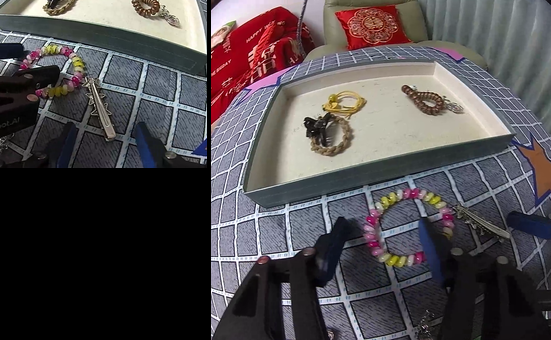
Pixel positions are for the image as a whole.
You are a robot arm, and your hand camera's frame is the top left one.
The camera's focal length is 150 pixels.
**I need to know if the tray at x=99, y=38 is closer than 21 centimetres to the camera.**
Yep.

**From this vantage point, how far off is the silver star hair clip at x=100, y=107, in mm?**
About 130 millimetres from the camera.

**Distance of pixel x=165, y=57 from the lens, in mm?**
Roughly 147 millimetres from the viewpoint.

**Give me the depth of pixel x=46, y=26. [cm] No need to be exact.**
Pixel x=46, y=26 sits about 16 centimetres away.

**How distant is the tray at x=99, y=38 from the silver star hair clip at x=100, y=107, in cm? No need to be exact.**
About 7 centimetres.

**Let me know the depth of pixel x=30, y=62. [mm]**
Its depth is about 161 millimetres.

